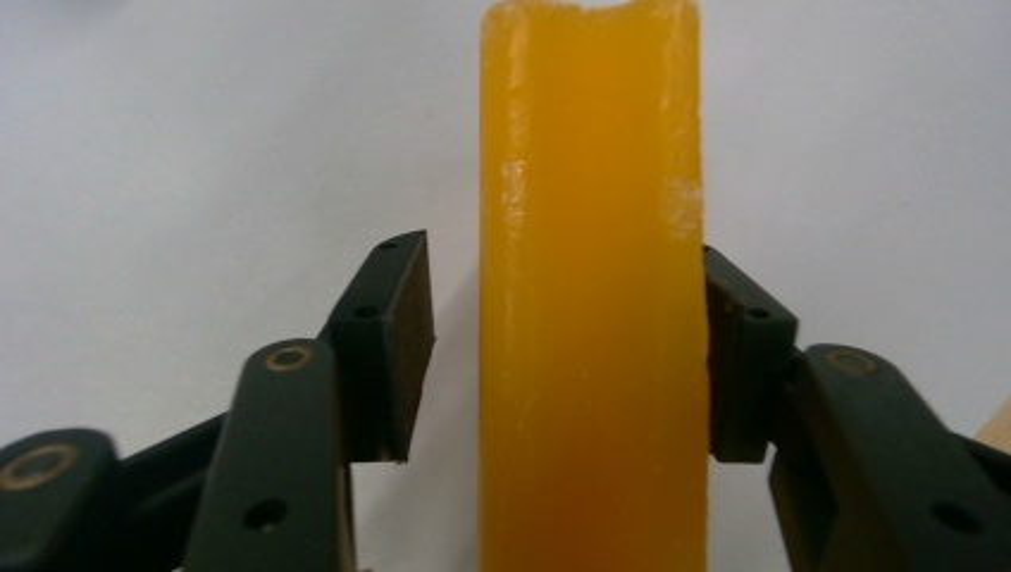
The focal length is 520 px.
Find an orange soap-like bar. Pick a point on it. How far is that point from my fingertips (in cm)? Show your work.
Where the fingertips would meet: pixel (528, 263), depth ~ 10.8 cm
Orange soap-like bar: pixel (594, 377), depth ~ 7.3 cm
Ahead = object depth - fingertip depth = 7.3 - 10.8 = -3.5 cm
Right of the fingertips ~ 0.8 cm
Down from the fingertips ~ 1.8 cm
Total distance = sqrt(ahead**2 + right**2 + down**2) = sqrt((-3.5)**2 + 0.8**2 + 1.8**2) = 4.0 cm
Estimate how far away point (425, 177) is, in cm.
13.5
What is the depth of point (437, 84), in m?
0.136
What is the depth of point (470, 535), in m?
0.129
